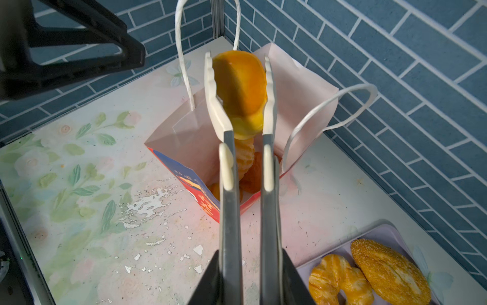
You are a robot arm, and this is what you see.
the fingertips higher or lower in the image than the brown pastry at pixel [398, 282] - higher
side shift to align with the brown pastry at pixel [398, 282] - right by 304mm
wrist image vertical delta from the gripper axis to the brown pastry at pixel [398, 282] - down by 270mm
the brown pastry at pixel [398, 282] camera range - 342mm
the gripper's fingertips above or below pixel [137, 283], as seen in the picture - above
